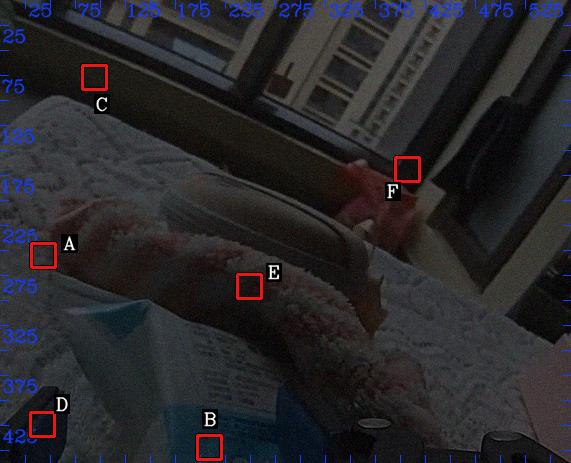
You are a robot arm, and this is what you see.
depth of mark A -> Roughly 9.0 inches.
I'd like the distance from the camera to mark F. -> Roughly 84.5 inches.
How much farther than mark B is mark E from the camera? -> 2.3 inches, approximately.
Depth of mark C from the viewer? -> That's 68.3 inches.
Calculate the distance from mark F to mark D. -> Around 83.3 inches.
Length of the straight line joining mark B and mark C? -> Approximately 69.8 inches.
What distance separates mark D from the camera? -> Estimated at 4.2 inches.
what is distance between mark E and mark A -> My estimate is 3.7 inches.
